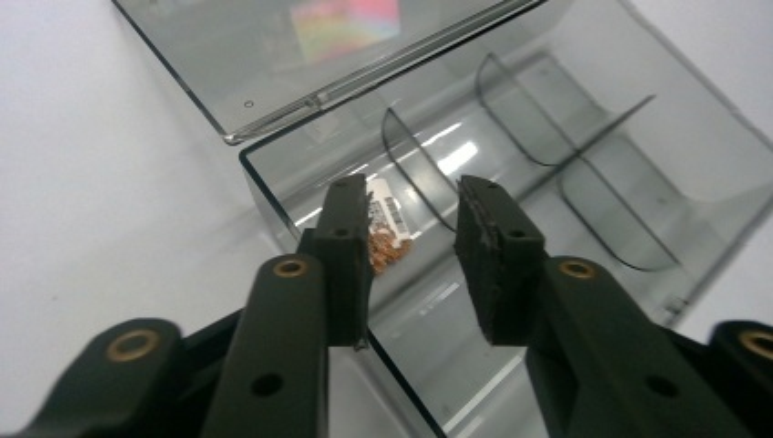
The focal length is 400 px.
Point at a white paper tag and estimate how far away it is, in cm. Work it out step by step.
Pixel: (385, 214)
Opposite edges: (372, 181), (395, 247)
Span in pixels = √((395 - 372)² + (247 - 181)²) = 70 px
Actual span ≈ 3.0 cm
Distance from the camera = focal length · actual span / span in pixels = 400 · 3.0 / 70 = 17.1 cm
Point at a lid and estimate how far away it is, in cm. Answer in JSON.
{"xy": [267, 59], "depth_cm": 16.9}
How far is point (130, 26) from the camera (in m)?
0.178
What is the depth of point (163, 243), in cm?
14.7
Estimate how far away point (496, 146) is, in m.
0.189
